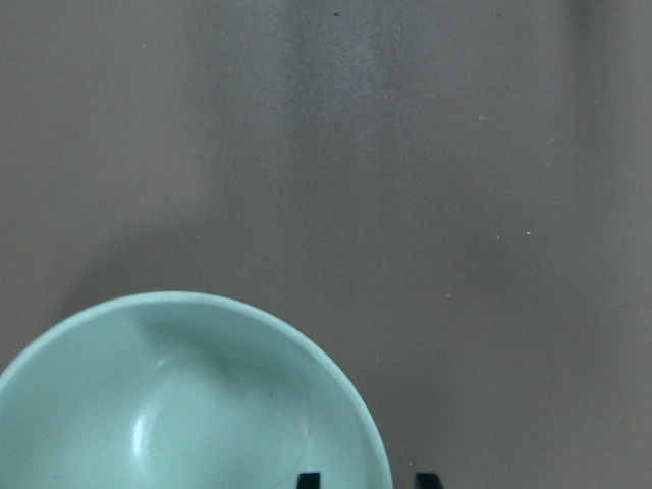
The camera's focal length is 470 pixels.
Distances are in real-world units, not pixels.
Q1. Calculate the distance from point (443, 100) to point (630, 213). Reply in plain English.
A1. Best guess: 0.093 m.

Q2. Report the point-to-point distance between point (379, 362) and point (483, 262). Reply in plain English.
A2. Straight line: 0.061 m.

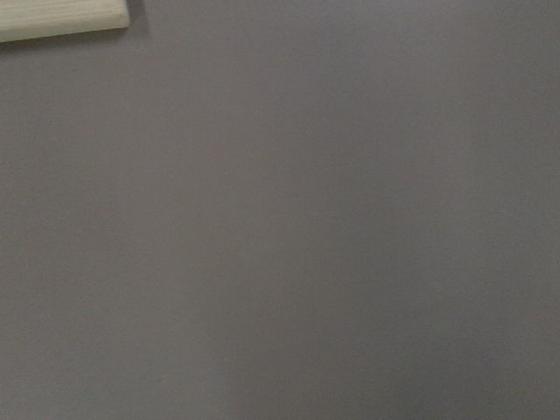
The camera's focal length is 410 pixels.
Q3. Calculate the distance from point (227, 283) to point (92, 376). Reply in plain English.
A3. Best guess: 0.115 m.

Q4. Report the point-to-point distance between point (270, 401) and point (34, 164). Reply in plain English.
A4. Straight line: 0.242 m.

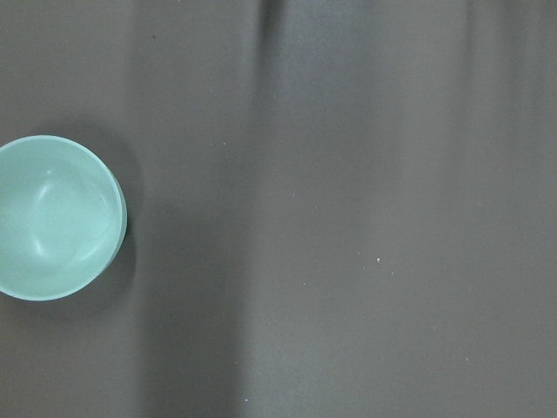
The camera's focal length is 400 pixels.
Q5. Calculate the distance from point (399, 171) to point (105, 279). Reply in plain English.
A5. Best guess: 0.296 m.

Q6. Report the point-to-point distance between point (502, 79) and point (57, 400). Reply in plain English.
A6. Straight line: 0.520 m.

